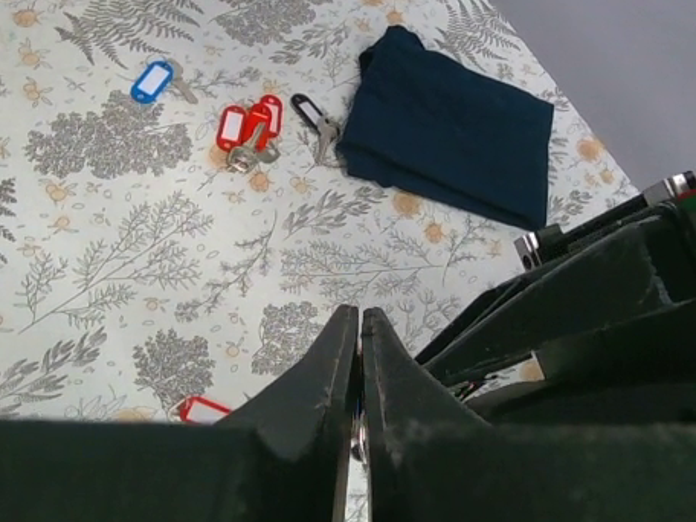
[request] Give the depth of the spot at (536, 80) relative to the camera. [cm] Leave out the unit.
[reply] 70.6
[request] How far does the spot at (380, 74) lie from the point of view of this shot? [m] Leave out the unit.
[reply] 0.593
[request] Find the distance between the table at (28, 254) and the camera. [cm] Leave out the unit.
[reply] 45.5
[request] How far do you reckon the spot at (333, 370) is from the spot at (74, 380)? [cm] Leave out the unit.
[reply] 39.1
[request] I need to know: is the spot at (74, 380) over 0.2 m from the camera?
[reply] Yes
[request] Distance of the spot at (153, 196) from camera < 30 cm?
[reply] No
